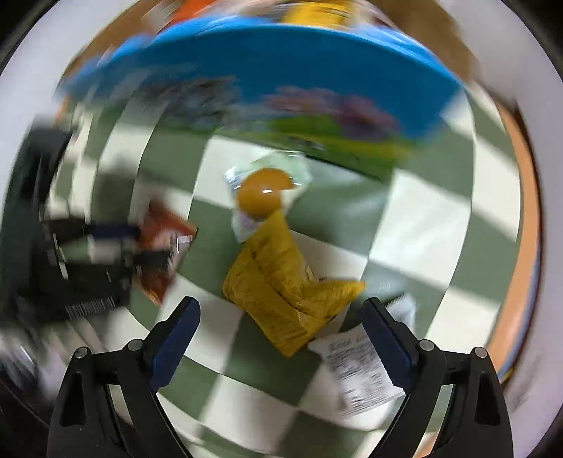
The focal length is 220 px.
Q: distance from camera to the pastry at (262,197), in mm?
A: 154 mm
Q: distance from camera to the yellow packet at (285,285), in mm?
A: 129 mm
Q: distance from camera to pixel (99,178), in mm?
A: 192 mm
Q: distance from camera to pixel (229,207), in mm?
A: 164 mm
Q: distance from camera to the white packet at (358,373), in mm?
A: 143 mm
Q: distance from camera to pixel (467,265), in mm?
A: 127 mm
